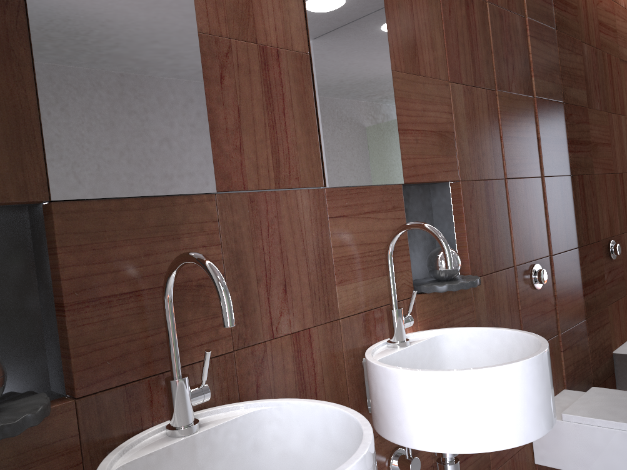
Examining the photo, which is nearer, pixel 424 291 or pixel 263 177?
pixel 263 177

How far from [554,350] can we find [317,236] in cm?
137

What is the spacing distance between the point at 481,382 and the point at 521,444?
153mm

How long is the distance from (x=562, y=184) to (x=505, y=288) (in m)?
0.69

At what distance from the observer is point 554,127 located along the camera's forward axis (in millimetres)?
2321

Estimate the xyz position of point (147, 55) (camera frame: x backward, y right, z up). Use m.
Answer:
(-1.01, -0.30, 0.33)

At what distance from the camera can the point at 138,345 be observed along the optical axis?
965mm

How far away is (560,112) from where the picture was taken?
238cm

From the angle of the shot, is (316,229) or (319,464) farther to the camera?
(316,229)

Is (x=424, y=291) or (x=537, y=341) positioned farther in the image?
(x=424, y=291)

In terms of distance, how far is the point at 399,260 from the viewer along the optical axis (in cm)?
151

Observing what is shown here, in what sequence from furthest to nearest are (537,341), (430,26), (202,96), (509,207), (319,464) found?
(509,207), (430,26), (537,341), (202,96), (319,464)

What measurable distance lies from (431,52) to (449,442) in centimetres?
115

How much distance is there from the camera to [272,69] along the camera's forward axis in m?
1.23

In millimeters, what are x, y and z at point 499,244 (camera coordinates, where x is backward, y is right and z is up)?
(-1929, 647, -34)

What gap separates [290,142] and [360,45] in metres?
0.39

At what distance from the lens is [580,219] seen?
95.0 inches

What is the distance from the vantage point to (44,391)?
0.96 metres

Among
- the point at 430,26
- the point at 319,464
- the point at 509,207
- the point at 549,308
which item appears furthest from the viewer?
the point at 549,308

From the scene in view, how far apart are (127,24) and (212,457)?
0.78m

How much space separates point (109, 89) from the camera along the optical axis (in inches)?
37.6

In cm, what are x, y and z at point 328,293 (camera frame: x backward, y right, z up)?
(-131, 4, -14)

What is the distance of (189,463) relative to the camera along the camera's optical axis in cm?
93
